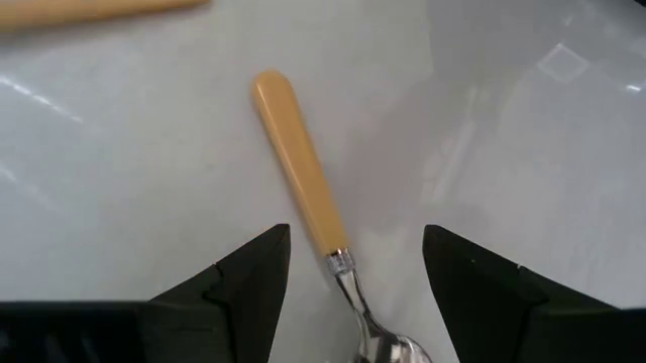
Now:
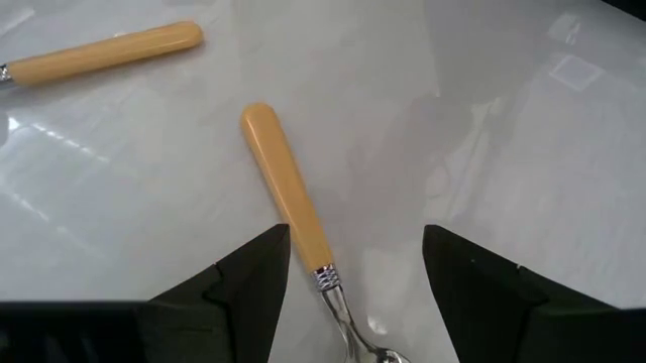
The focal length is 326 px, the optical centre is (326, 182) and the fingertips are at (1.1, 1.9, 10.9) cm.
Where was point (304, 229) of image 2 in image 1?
[317, 208]
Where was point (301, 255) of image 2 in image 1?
[314, 237]
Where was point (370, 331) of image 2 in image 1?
[384, 317]
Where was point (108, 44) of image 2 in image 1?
out of view
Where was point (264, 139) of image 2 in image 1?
[278, 110]
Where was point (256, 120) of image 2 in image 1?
[268, 90]
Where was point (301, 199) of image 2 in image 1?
[314, 174]
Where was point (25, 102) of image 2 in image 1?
[3, 51]
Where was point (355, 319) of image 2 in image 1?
[370, 306]
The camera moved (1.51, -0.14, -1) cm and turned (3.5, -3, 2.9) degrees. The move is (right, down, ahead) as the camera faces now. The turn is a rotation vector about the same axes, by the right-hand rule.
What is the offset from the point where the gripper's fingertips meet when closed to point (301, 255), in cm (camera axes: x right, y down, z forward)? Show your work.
In image 1: (314, 237)
Lens distortion: small
Corrected for the turn = (314, 237) rotated by (-3.5, 3, -2.9) degrees = (334, 258)
Parallax in x = 334 - 301 = 33 px
Pixels from centre = 334 - 326 = 8 px
Depth = (focal length * move right - pixels from centre * move ahead) / parallax = (326 * 1.51 - 8 * (-1)) / 33 = (492.26 - (-8)) / 33 = 500.26 / 33 = 15.2 cm
Right of the camera = (x - centre x) * depth / focal length = (301 - 326) * 15.2 / 326 = -1.2 cm
Down from the camera = (y - centre y) * depth / focal length = (255 - 182) * 15.2 / 326 = 3.4 cm
Offset = (right, down, depth) - fingertips = (-1.2, 3.4, 15.2) - (1.1, 1.9, 10.9) = (-2.3, 1.5, 4.3) cm
Would the fingertips close on that exact spot? no
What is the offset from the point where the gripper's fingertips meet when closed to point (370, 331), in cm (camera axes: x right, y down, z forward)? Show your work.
In image 1: (384, 317)
Lens distortion: small
Corrected for the turn = (384, 317) rotated by (-3.5, 3, -2.9) degrees = (411, 339)
Parallax in x = 411 - 370 = 41 px
Pixels from centre = 411 - 326 = 85 px
Depth = (focal length * move right - pixels from centre * move ahead) / parallax = (326 * 1.51 - 85 * (-1)) / 41 = (492.26 - (-85)) / 41 = 577.26 / 41 = 14.1 cm
Right of the camera = (x - centre x) * depth / focal length = (370 - 326) * 14.1 / 326 = 1.9 cm
Down from the camera = (y - centre y) * depth / focal length = (331 - 182) * 14.1 / 326 = 6.4 cm
Offset = (right, down, depth) - fingertips = (1.9, 6.4, 14.1) - (1.1, 1.9, 10.9) = (0.8, 4.5, 3.2) cm
Would the fingertips close on that exact spot? no
